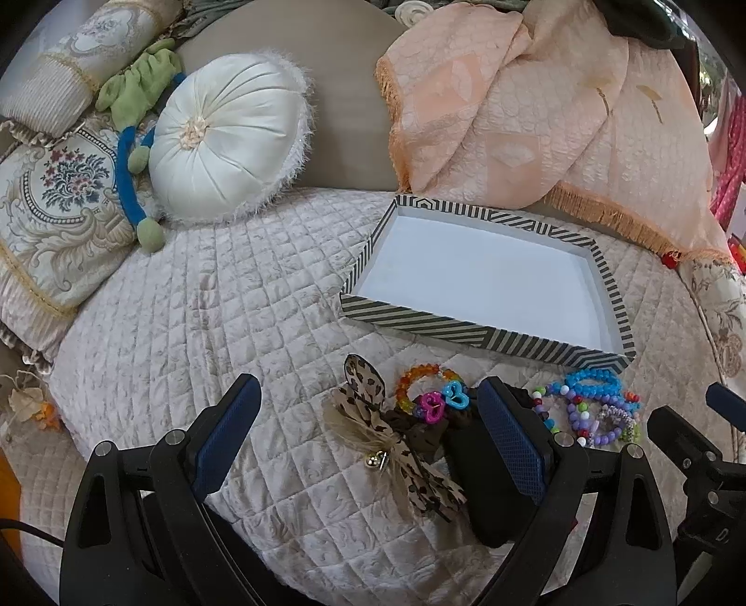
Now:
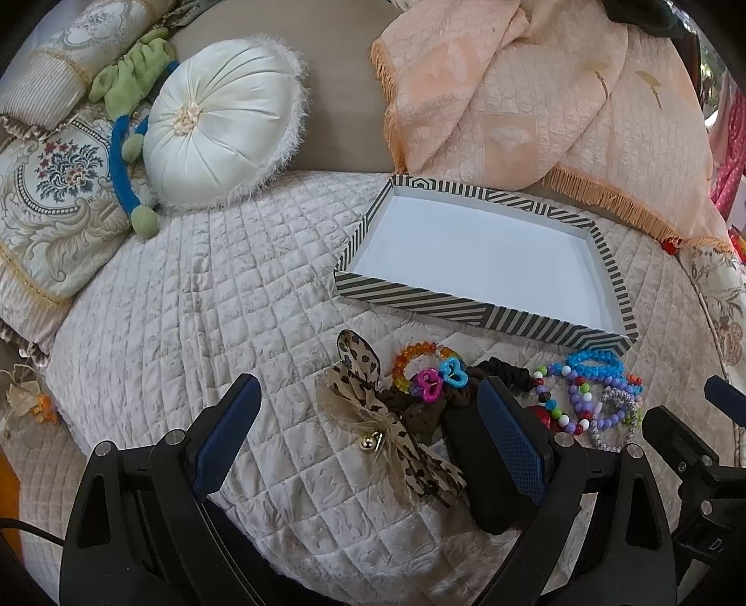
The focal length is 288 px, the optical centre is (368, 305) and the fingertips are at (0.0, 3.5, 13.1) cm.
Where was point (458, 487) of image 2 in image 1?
[459, 503]
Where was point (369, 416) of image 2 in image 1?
[374, 436]
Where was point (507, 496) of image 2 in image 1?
[506, 510]
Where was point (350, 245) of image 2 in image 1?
[355, 267]
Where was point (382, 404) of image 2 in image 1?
[387, 425]
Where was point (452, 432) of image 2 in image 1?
[454, 450]
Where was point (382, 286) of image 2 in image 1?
[387, 309]
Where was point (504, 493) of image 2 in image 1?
[503, 507]
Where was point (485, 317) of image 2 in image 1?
[486, 339]
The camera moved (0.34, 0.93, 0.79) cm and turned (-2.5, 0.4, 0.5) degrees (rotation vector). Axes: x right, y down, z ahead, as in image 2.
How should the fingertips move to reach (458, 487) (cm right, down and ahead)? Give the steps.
In image 1: (459, 503)
Lens distortion: too large to triangulate
Estimated depth ≈ 14.7 cm
Right of the camera ≈ 5.6 cm
Down from the camera ≈ 11.3 cm
From the fingertips = (right, down, depth) - fingertips = (5.6, 11.3, 14.7) - (0.0, 3.5, 13.1) = (5.6, 7.8, 1.6) cm
If I closed now, would that point be between the fingertips? no
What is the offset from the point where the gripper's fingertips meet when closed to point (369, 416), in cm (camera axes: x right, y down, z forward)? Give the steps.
In image 1: (374, 436)
Lens distortion: small
With the camera's turn undone = (374, 436) rotated by (2.5, -0.4, -0.5) degrees = (373, 421)
Parallax in y = 421 - 416 = 5 px, too small to triangulate
Estimated depth ≈ 19.6 cm
Right of the camera ≈ 0.0 cm
Down from the camera ≈ 7.9 cm
From the fingertips = (right, down, depth) - fingertips = (0.0, 7.9, 19.6) - (0.0, 3.5, 13.1) = (0.0, 4.4, 6.5) cm
If I closed now, would that point be between the fingertips? no
